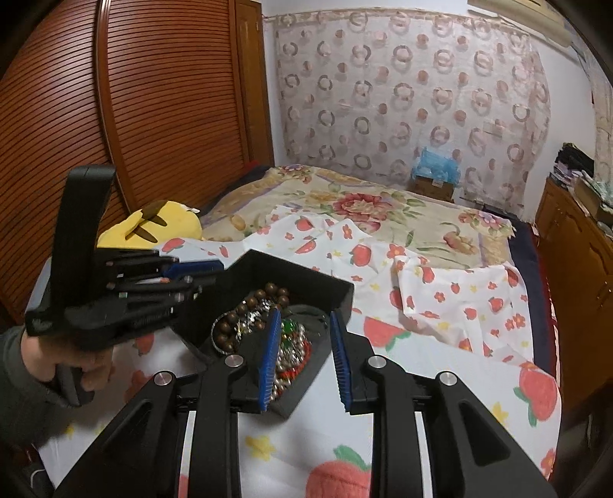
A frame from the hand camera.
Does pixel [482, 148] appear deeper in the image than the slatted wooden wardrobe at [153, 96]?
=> yes
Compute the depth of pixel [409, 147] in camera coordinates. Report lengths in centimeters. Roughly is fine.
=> approx. 160 centimeters
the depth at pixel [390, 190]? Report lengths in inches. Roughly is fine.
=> approx. 45 inches
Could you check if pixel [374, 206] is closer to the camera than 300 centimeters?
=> yes
